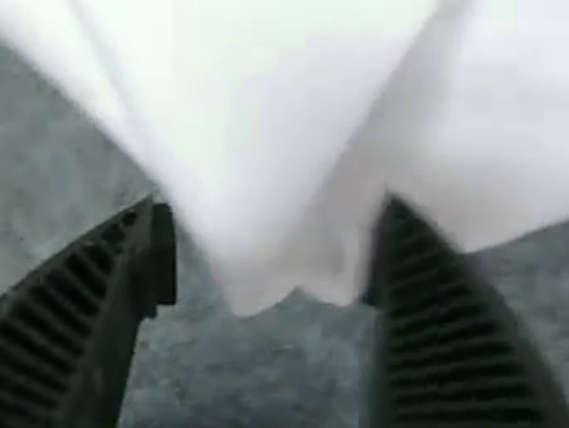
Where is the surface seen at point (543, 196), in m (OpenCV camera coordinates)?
(0.049, -0.004, 0.152)

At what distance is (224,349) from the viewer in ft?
0.614

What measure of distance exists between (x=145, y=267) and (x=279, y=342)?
0.228 ft

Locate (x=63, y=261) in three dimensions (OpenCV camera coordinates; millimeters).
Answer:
(-34, 7, 113)

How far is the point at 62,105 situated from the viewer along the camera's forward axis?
149mm

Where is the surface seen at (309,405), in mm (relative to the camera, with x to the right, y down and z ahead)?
(6, 48, 199)

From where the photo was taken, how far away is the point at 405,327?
10.4cm

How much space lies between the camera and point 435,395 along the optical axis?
9.3 cm

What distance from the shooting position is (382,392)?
0.093m

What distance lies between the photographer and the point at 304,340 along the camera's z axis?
18.3 cm

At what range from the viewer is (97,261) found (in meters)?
0.117

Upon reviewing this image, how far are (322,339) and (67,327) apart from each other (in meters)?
0.091

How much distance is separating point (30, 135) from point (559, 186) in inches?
4.16

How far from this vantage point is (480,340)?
0.102 meters

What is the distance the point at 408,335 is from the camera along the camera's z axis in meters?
0.102
